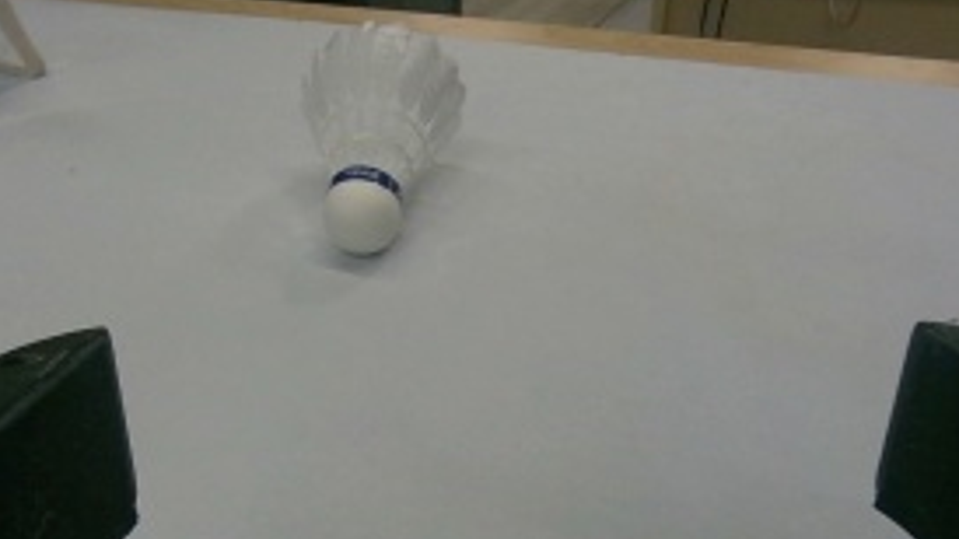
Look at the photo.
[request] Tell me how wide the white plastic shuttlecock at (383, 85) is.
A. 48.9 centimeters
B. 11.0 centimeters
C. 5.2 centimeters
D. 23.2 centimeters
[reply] C.
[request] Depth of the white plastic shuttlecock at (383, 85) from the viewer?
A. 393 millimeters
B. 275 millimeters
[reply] B.
